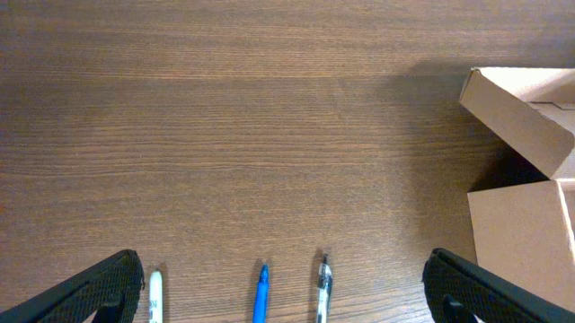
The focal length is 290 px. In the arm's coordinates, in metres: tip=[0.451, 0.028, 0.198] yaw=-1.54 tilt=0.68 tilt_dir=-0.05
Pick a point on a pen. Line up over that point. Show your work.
Pen: pixel (260, 304)
Spot straight below the gripper: (273, 239)
Gap right in the picture: about -0.011 m
Gap up in the picture: about -0.060 m
Picture right, in the arm's axes = (cos(yaw), sin(yaw)) = (cos(-1.54), sin(-1.54)) = (0.031, -1.000)
Picture up, in the arm's axes = (-sin(yaw), cos(yaw)) = (1.000, 0.031)
Move = gap right * picture right + gap up * picture up = -0.011 * (0.031, -1.000) + (-0.060) * (1.000, 0.031) = (-0.060, 0.009) m
Target = tip + move = (0.451, 0.028) + (-0.060, 0.009) = (0.391, 0.037) m
Length of the move = sqrt((-0.060)^2 + 0.009^2) = 0.061 m
Already lined up (within 0.02 m)? 0.061 >= 0.02, so no
